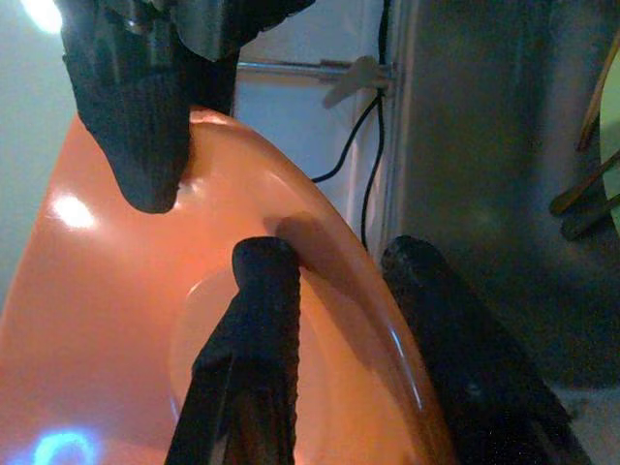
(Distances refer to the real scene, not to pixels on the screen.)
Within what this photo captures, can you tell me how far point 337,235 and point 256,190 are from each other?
34mm

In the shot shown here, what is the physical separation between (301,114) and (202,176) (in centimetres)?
40.8

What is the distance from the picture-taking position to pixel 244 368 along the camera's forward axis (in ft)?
0.197

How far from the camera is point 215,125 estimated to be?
105 mm

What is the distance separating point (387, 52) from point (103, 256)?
1.419 ft

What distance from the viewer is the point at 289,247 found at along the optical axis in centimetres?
9.5

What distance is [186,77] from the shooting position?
0.325 ft

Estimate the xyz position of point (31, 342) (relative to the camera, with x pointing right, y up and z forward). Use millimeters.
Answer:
(-131, -48, 180)

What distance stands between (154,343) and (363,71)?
0.362m

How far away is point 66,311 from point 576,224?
41.8cm

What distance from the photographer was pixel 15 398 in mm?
180

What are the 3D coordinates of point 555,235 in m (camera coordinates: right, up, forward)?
(0.239, 0.004, 0.380)

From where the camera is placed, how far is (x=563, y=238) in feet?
1.227

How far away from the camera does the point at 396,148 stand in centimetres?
43.1

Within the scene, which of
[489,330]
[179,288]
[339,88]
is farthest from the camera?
[339,88]

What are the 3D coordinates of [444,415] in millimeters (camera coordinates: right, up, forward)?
(20, -27, 60)

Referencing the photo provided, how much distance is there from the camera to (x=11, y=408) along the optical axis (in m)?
0.179

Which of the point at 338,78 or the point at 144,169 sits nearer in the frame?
the point at 144,169

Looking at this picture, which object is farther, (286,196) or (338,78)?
(338,78)

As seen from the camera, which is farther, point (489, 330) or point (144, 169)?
point (144, 169)

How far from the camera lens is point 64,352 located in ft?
0.604

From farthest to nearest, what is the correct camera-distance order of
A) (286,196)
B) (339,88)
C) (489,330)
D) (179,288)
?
(339,88), (179,288), (286,196), (489,330)
